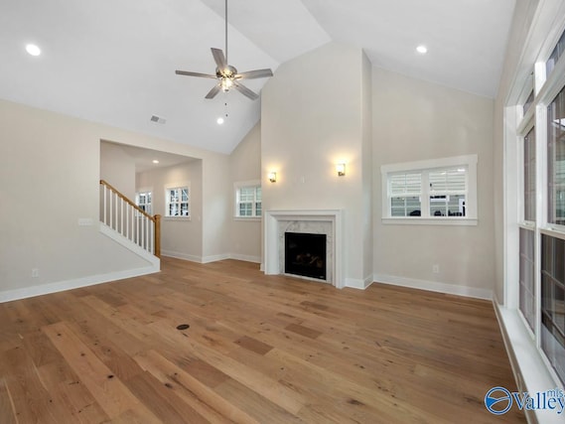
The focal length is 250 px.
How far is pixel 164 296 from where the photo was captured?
3898 millimetres

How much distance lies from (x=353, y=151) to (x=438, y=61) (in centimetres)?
162

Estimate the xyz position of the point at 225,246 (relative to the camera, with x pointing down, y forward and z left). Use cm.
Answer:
(100, 720, 165)

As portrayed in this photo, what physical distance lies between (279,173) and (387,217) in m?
2.25

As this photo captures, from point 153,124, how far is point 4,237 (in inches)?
122

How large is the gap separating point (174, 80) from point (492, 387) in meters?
5.74

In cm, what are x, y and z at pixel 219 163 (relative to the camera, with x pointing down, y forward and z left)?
(-136, 702, 177)

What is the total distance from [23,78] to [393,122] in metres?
5.90

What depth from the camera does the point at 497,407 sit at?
1757mm

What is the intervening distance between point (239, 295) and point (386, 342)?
7.25ft

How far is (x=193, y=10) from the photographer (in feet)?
12.3

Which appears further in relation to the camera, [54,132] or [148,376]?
[54,132]

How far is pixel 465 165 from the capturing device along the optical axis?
407cm

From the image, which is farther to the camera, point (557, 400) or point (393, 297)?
point (393, 297)

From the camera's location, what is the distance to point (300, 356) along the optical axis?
2.30m

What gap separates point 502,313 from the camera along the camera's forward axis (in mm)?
2741

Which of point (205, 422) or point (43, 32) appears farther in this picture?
point (43, 32)

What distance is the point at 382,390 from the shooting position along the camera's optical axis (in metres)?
1.90

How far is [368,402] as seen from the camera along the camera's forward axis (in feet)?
5.82

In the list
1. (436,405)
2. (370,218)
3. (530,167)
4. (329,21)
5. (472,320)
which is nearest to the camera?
(436,405)

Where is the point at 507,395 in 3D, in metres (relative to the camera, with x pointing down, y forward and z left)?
(1.29, 1.87, -1.58)

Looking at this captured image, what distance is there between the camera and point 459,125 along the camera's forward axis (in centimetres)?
408

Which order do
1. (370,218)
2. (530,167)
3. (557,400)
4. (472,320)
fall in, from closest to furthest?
1. (557,400)
2. (530,167)
3. (472,320)
4. (370,218)
